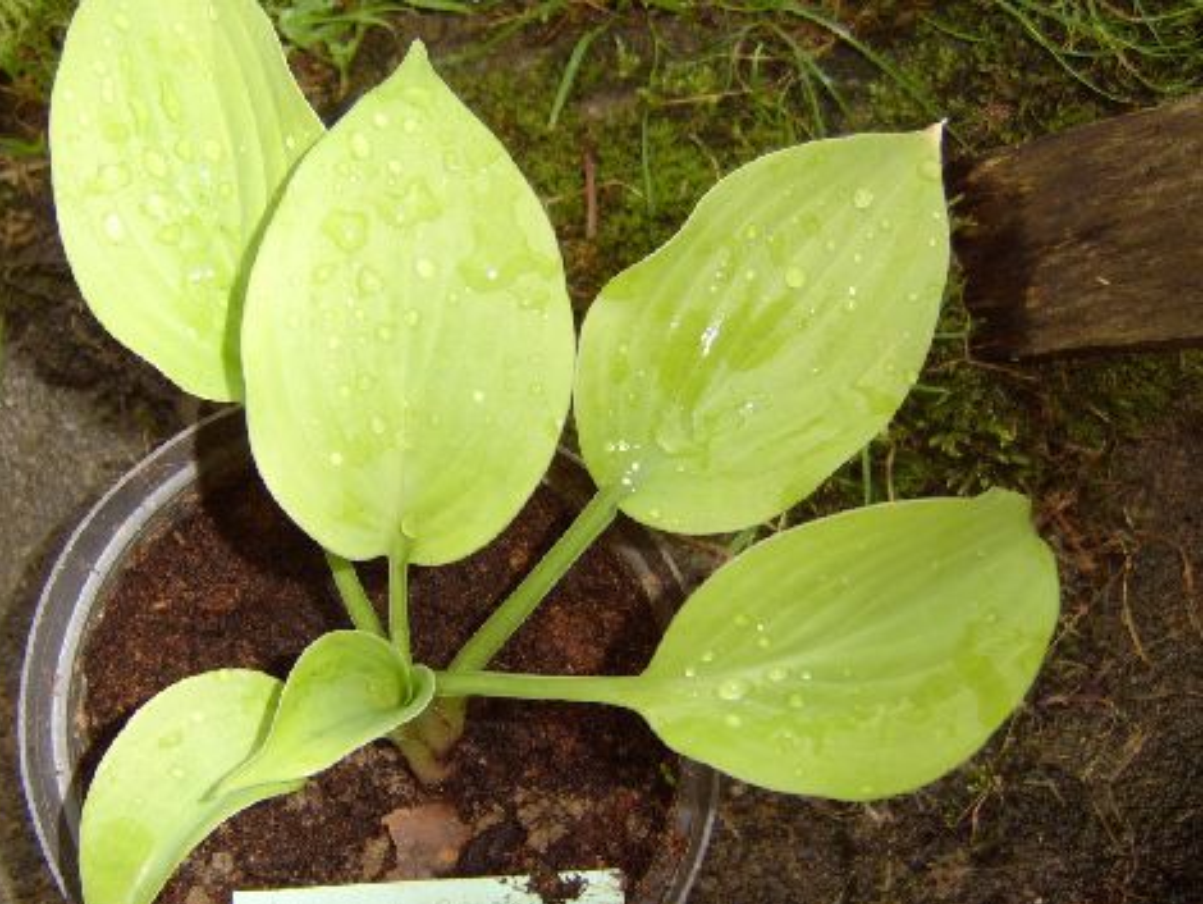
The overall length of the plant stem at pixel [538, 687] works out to 5 centimetres.
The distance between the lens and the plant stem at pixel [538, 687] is 53 centimetres.
